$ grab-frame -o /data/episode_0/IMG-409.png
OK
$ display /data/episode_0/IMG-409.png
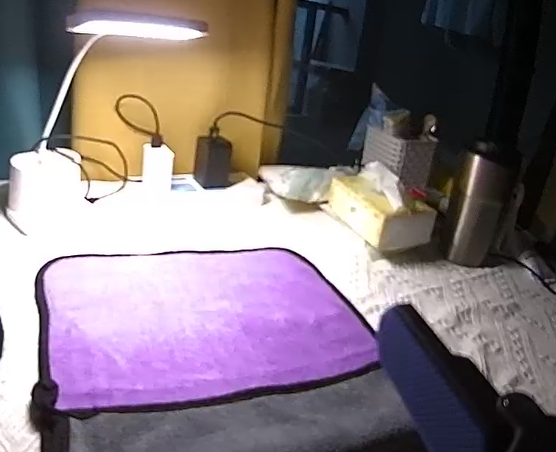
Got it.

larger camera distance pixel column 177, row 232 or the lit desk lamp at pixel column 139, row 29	pixel column 177, row 232
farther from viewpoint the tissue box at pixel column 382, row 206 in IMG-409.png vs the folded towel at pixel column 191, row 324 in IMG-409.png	tissue box
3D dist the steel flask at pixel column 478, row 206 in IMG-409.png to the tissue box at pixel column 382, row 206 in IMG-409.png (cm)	13.7
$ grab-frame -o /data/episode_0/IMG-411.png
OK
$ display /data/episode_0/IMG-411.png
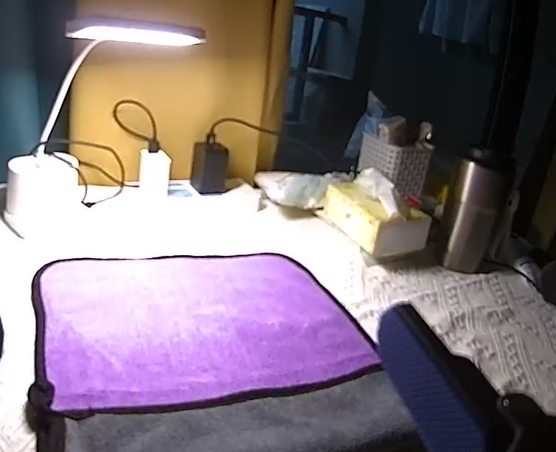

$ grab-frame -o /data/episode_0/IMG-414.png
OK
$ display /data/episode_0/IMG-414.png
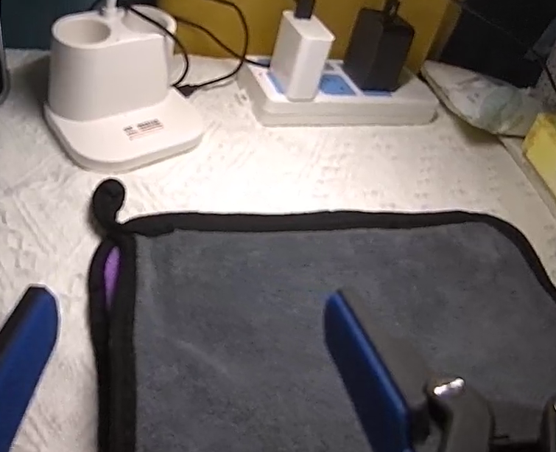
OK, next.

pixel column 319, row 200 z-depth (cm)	31.5
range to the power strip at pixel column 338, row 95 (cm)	37.6
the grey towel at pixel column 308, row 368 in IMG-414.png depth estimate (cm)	21.8
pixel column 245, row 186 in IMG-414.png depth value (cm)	30.3
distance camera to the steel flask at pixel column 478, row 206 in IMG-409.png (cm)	55.9
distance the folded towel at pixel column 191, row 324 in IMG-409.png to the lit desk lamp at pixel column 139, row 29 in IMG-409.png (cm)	28.0
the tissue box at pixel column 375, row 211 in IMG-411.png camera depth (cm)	56.3
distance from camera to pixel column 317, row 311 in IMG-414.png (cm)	24.6
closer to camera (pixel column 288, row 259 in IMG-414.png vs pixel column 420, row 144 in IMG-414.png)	pixel column 288, row 259 in IMG-414.png
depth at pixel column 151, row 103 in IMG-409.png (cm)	58.6
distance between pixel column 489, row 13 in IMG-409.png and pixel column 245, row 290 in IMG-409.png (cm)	184.1
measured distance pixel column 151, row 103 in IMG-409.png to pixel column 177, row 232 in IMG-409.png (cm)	18.7
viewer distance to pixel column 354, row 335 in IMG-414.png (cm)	9.6
